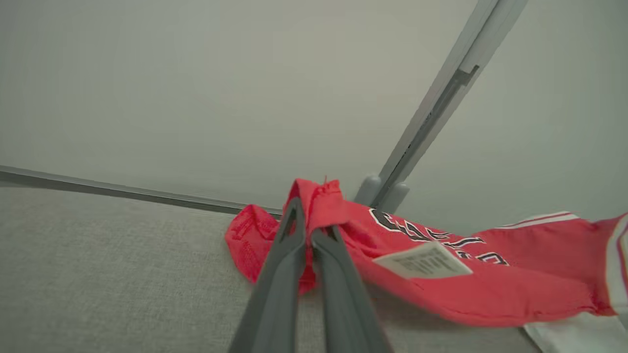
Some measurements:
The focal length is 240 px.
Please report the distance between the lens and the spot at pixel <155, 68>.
0.306 m
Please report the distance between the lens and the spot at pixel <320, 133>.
0.407 m
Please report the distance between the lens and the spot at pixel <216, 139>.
0.393 m
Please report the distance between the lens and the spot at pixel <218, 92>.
0.341 m
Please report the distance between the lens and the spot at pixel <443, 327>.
0.195 m
